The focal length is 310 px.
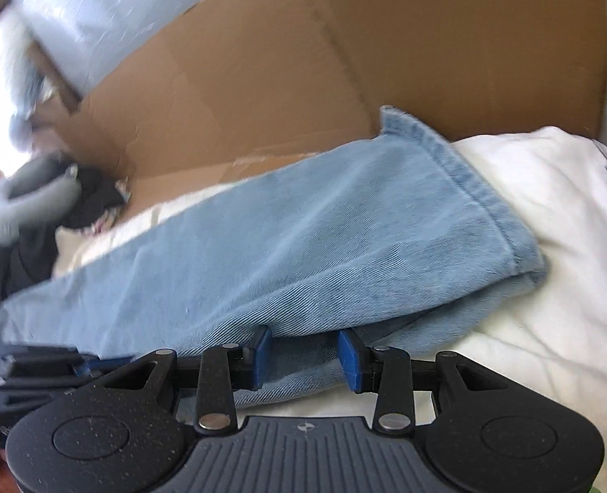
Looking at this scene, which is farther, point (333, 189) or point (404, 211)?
point (333, 189)

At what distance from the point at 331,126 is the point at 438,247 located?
196 millimetres

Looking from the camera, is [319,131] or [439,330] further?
[319,131]

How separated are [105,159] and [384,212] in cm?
63.1

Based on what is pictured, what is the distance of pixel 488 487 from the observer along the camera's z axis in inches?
1.29

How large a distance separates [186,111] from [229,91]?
0.091 meters

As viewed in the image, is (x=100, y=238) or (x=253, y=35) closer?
(x=253, y=35)

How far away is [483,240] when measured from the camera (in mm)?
145

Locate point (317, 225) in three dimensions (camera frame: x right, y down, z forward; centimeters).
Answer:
(1.0, -1.5, 22.1)

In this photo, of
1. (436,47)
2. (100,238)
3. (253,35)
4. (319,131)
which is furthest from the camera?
(100,238)

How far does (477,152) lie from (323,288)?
16.6 cm

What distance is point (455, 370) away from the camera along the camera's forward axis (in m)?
0.070

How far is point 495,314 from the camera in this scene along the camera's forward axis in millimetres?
140

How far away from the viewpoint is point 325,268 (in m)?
0.198

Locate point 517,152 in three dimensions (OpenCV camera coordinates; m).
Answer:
(0.153, -0.071, 0.173)

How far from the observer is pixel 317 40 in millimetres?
220

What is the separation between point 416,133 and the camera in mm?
227

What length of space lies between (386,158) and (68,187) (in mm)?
617

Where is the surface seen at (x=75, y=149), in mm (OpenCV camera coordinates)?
(-536, -235, 543)

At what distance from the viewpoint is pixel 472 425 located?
0.049m

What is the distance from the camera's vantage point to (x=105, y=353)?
0.238 meters

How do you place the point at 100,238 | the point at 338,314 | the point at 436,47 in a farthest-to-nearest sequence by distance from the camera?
the point at 100,238 → the point at 436,47 → the point at 338,314

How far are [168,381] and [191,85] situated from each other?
36.3 cm
